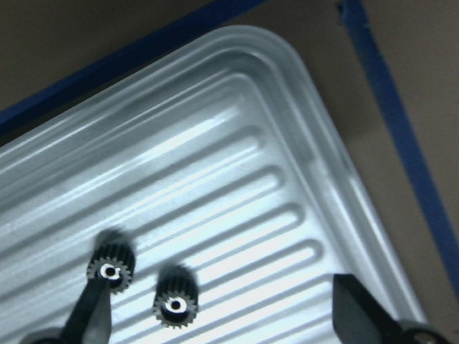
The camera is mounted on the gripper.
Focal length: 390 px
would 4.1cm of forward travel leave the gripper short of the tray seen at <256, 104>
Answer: No
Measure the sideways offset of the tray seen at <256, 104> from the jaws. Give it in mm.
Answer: right: 17
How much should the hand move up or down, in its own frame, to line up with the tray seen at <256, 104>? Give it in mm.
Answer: up: 76
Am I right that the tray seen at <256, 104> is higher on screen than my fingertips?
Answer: Yes
